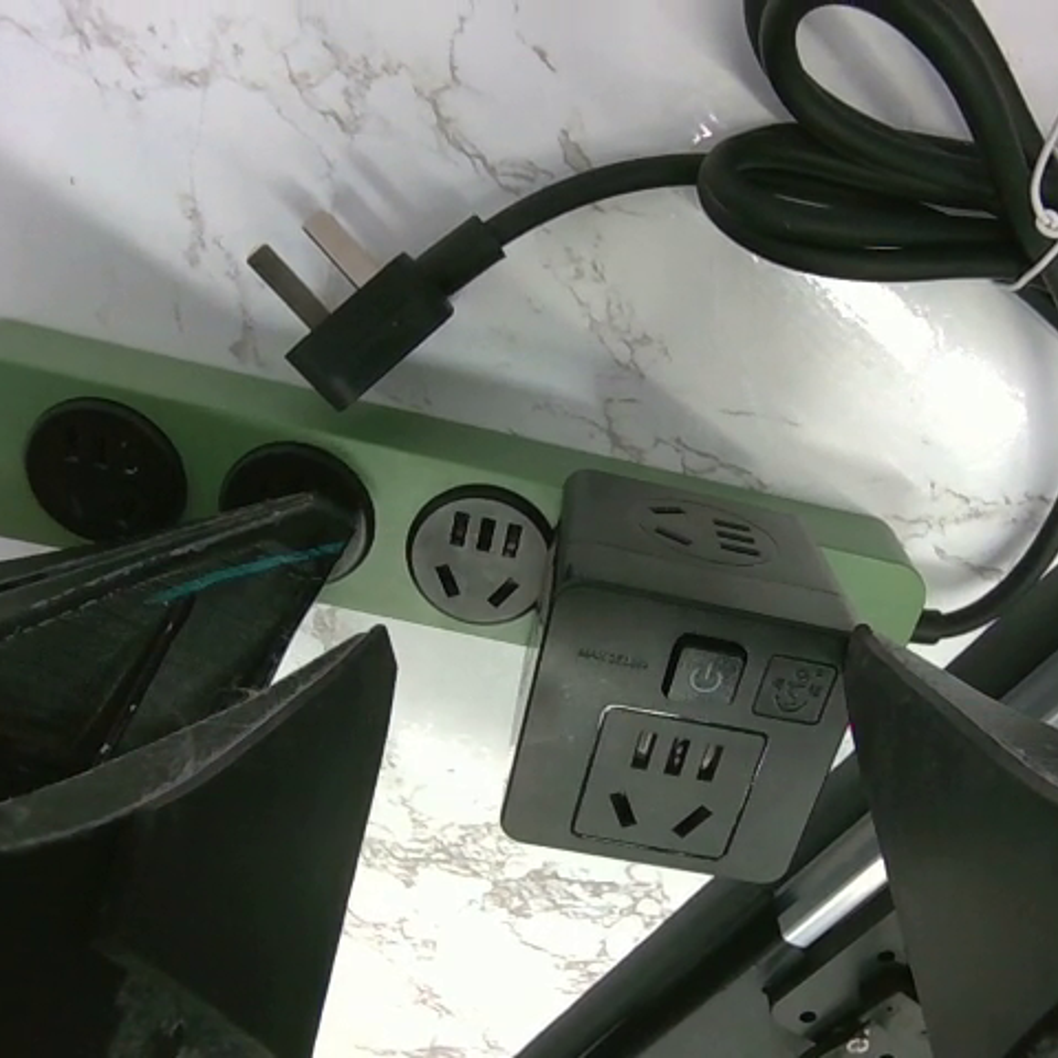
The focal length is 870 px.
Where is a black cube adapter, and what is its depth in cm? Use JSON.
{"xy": [587, 761], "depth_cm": 16.0}
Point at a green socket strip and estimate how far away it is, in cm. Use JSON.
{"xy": [186, 373], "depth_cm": 20.9}
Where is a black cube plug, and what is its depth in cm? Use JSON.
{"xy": [686, 640], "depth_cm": 15.0}
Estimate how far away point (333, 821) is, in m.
0.120
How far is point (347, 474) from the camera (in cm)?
20.0
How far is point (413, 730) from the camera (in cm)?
26.9
